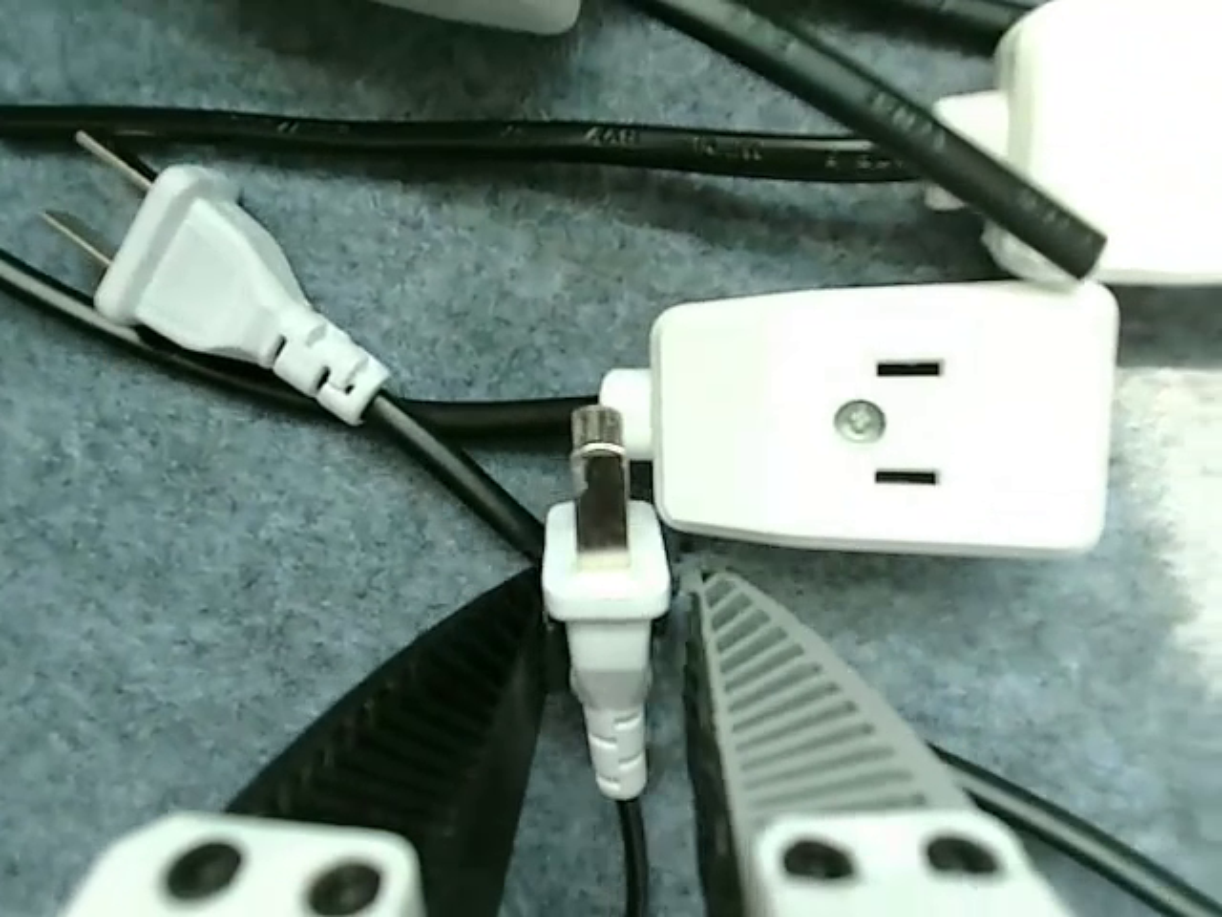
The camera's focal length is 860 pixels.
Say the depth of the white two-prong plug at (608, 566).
0.109 meters

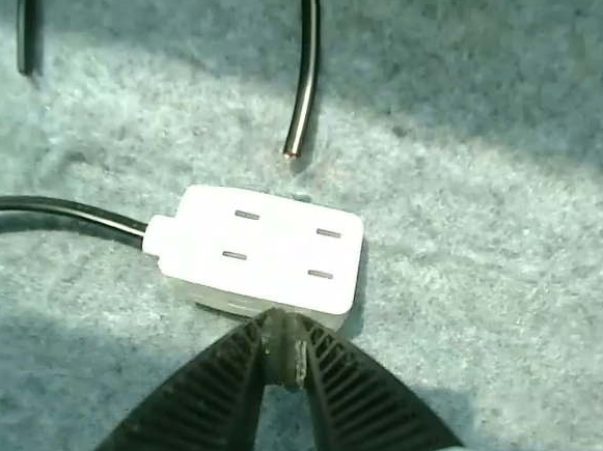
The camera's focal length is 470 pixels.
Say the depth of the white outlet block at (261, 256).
0.126 meters

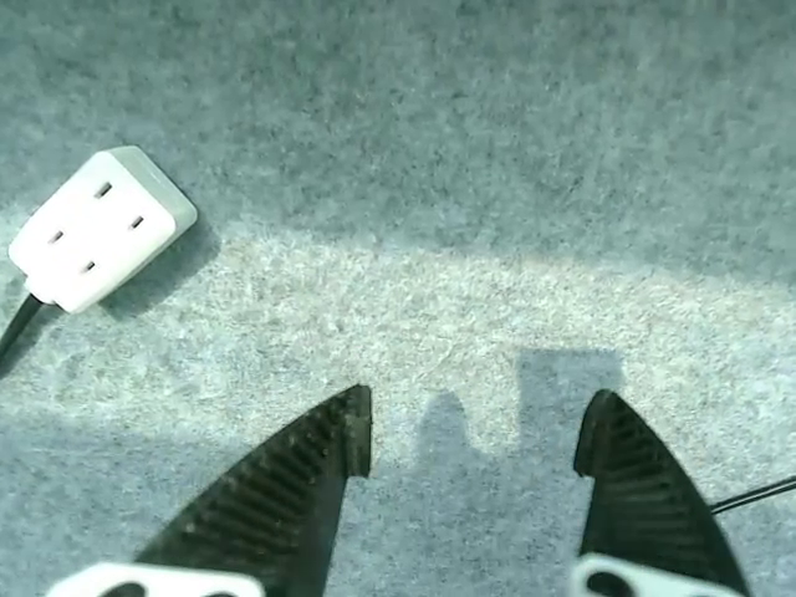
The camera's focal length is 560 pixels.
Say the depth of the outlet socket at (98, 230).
0.164 meters

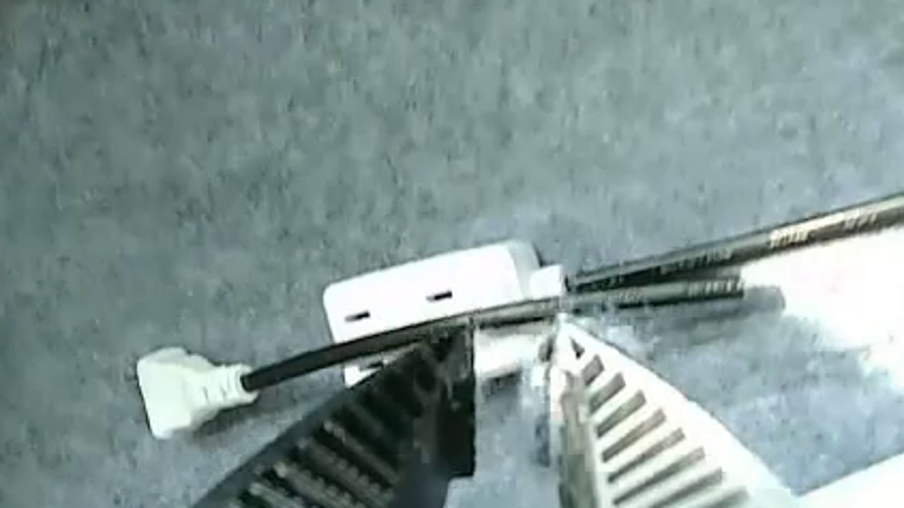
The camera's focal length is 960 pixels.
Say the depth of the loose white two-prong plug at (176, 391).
0.249 meters

